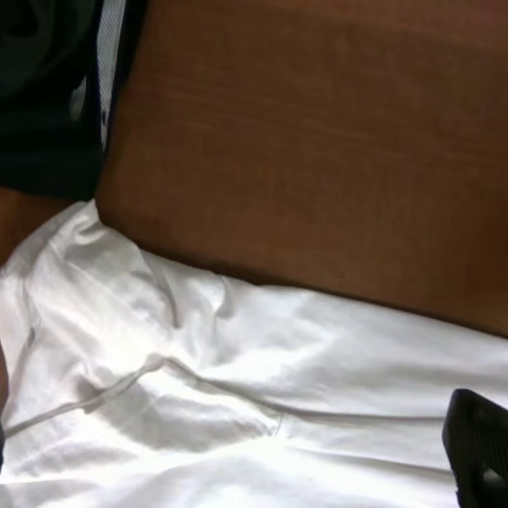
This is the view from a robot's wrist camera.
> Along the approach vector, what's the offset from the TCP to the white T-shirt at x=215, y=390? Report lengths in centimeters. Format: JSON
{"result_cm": 17.7}
